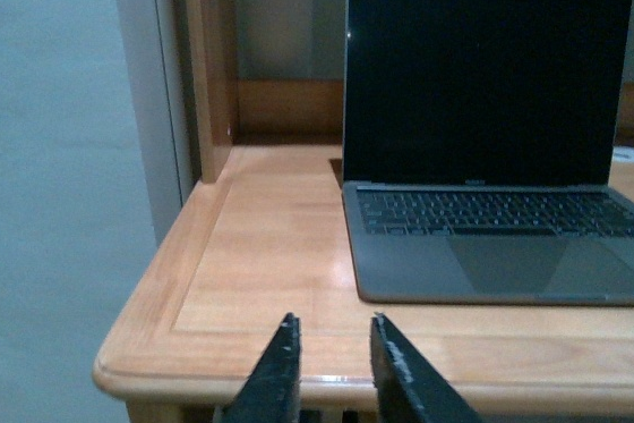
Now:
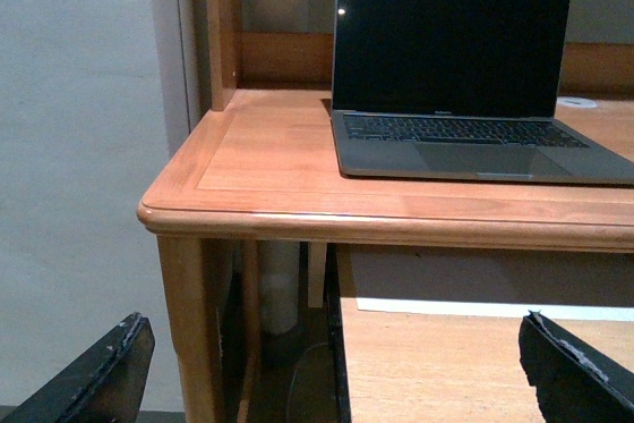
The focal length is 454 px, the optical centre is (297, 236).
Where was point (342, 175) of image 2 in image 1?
[361, 298]
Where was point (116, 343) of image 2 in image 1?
on the gripper
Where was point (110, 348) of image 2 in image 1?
on the gripper
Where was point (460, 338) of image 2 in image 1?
out of view
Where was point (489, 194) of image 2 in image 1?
[555, 330]
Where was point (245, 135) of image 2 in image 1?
[240, 223]
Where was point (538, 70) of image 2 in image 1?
[589, 131]
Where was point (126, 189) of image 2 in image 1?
[107, 269]
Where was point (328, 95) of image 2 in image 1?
[338, 154]
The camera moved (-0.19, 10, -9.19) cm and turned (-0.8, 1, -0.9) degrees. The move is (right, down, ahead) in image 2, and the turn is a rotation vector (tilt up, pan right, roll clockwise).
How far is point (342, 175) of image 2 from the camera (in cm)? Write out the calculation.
Match in image 1: (361, 298)
Lens distortion: small
Without the rotation = (361, 298) rotated by (0.8, -1, 0.9) degrees = (352, 292)
Parallax in y = 292 - 175 = 117 px
Pixels from centre = 292 - 236 = 56 px
Depth = (focal length * move down - pixels from centre * move ahead) / parallax = (454 * 10 - 56 * (-9.19)) / 117 = (4540 - (-514.64)) / 117 = 5054.64 / 117 = 43.2 cm
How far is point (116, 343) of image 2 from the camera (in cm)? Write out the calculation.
Match in image 1: it moves with the camera, so can't triangulate
Depth by eye ~ 8.6 cm
